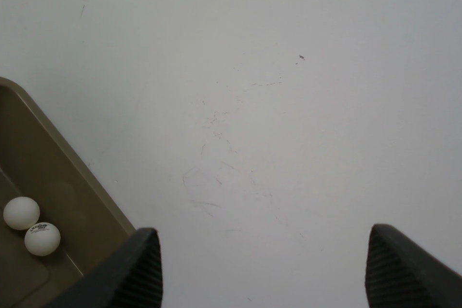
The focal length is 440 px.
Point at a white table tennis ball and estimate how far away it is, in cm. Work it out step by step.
Position in the image: (43, 237)
Edges: (30, 227), (53, 250)
Size in the image = √((53 - 30)² + (250 - 227)²) = 33 px
Real size ≈ 3.9 cm
Depth = focal length × real size / size in the image = 440 × 3.9 / 33 = 52.0 cm
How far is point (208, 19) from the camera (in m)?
0.45
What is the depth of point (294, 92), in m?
0.44
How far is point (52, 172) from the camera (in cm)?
55.6
